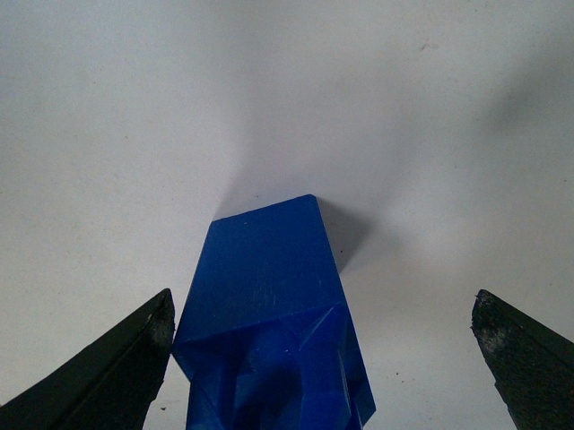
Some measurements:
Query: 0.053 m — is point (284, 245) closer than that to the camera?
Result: No.
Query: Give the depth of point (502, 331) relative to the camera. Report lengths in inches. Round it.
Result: Around 3 in.
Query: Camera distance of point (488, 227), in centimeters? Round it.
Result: Around 16 cm.
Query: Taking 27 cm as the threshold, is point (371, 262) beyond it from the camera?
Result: No.
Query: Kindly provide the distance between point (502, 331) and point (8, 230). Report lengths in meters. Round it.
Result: Approximately 0.18 m.
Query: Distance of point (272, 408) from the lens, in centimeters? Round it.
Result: It's 9 cm away.
